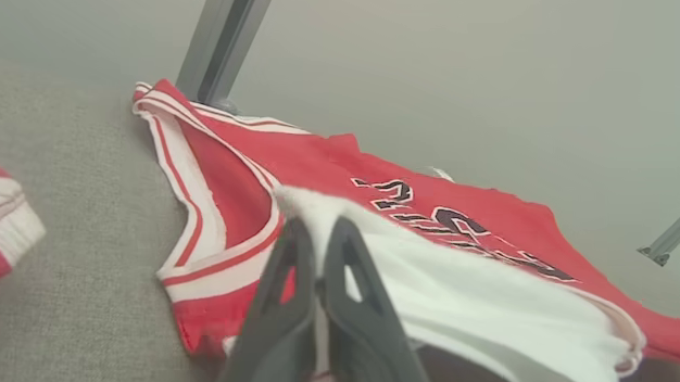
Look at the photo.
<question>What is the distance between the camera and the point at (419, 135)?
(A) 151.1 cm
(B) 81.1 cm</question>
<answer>B</answer>
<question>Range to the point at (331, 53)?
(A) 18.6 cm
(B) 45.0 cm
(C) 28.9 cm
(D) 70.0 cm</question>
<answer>D</answer>
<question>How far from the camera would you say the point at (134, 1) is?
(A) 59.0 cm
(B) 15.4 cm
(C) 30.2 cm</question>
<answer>A</answer>
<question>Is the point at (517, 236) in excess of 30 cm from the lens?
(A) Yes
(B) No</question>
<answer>A</answer>
